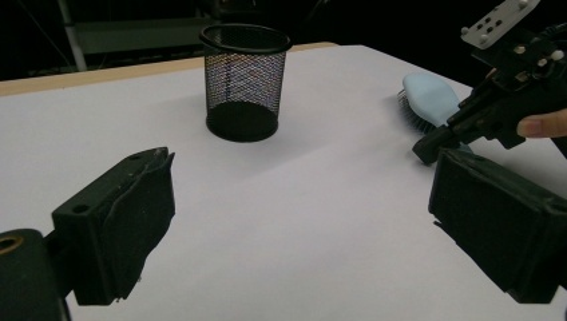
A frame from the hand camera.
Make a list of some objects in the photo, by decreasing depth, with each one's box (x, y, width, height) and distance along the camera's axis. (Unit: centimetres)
- light blue hairbrush: [397, 72, 63, 63], 36.4 cm
- black mesh pen holder: [199, 23, 93, 119], 25.8 cm

